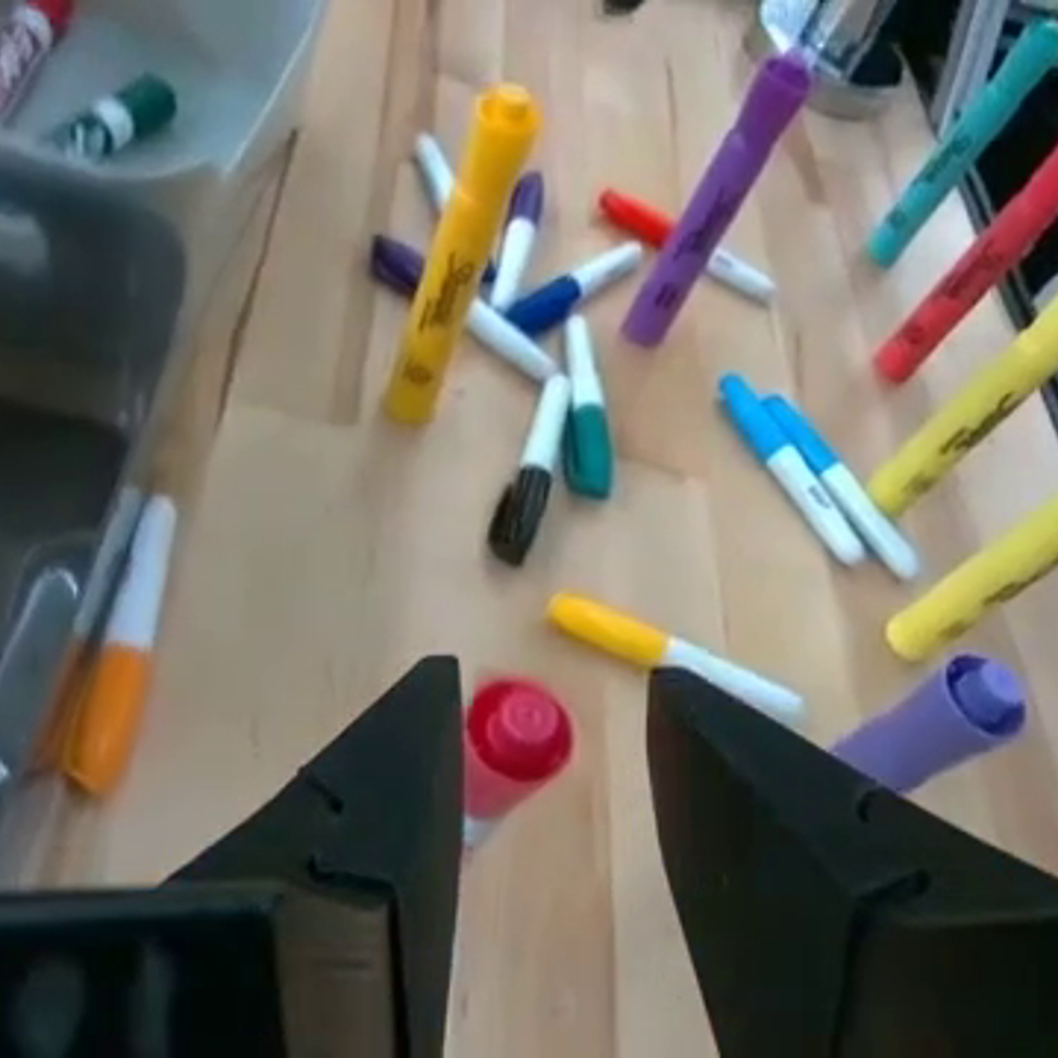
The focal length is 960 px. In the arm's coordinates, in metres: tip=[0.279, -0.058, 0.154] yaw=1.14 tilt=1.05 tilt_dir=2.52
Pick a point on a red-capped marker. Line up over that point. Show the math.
Red-capped marker: at (506, 745)
Where the gripper would land: (327, 1004)
Gap right in the picture ≈ 0.004 m
Gap up in the picture ≈ 0.012 m
Picture right, in the arm's axes = (cos(yaw), sin(yaw)) = (cos(1.14), sin(1.14)) = (0.418, 0.909)
Picture up, in the arm's axes = (-sin(yaw), cos(yaw)) = (-0.909, 0.418)
Move = gap right · picture right + gap up · picture up = 0.004 · (0.418, 0.909) + 0.012 · (-0.909, 0.418) = (-0.009, 0.009) m
Target = tip + move = (0.279, -0.058) + (-0.009, 0.009) = (0.270, -0.049) m
Length of the move = √((-0.009)² + 0.009²) = 0.013 m
Lined up before the move (within 0.02 m)? 0.013 < 0.02, so yes
